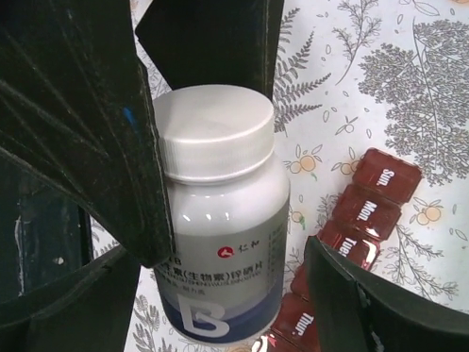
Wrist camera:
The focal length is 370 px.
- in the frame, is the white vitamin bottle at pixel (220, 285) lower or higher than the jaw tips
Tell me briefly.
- In the frame, the white vitamin bottle at pixel (220, 285) appears lower than the jaw tips.
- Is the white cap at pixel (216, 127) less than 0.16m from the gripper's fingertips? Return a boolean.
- true
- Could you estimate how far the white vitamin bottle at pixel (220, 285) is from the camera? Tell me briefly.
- Approximately 0.114m.
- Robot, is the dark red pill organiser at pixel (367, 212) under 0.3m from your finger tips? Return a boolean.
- true
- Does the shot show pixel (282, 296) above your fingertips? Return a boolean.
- False.
